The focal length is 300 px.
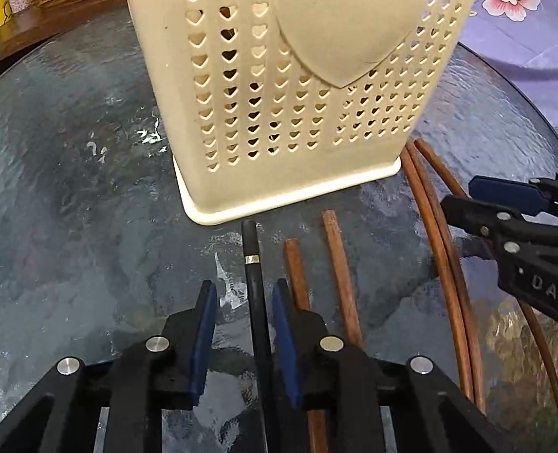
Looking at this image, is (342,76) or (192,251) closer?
(342,76)

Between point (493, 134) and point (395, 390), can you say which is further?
point (493, 134)

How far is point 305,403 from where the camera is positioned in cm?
6.5

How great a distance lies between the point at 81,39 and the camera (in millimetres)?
281

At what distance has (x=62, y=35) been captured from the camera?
0.297m

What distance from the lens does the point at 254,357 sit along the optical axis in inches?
4.68

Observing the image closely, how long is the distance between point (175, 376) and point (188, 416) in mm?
55

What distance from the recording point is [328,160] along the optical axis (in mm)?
143

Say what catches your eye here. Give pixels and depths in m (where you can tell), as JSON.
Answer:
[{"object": "round glass table", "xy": [27, 201]}, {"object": "black chopstick", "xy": [253, 253], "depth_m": 0.141}, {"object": "wooden shelf", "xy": [19, 29]}, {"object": "cream heart-pierced utensil basket", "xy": [296, 55], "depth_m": 0.082}]

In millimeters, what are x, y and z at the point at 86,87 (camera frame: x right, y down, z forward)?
(-176, -129, 213)

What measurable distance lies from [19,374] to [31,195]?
0.118 m

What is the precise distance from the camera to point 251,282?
0.133 meters

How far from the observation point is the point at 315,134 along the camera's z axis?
123 mm

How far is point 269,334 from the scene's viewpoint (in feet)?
0.421

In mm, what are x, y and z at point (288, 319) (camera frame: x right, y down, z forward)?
(3, 30, 93)

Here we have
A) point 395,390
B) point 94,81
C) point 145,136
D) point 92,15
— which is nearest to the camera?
point 395,390

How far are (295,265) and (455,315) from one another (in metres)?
0.088

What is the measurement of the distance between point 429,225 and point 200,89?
0.138 m
